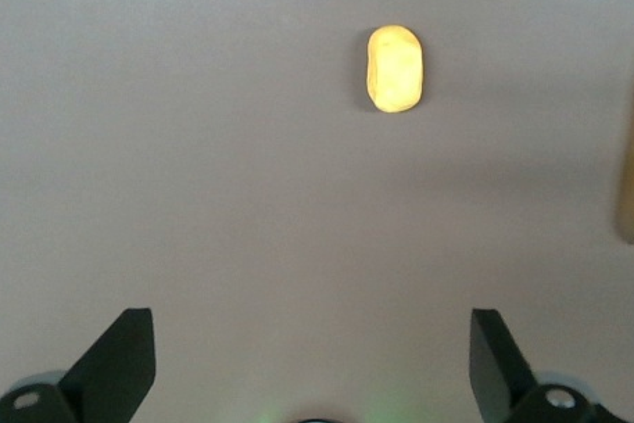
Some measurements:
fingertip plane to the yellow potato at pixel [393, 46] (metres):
0.397
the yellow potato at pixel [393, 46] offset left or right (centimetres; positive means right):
+5.7
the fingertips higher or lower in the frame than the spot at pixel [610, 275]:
lower
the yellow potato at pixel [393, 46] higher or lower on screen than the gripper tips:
higher
